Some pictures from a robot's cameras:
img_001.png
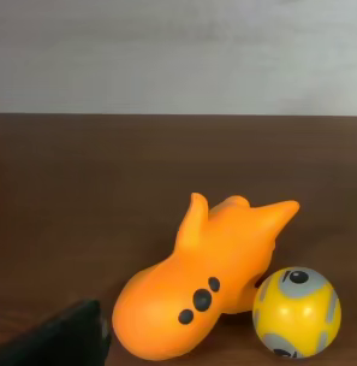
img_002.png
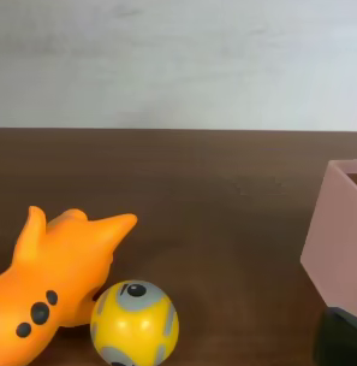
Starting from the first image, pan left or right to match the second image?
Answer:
Right
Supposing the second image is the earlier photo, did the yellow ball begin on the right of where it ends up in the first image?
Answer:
No
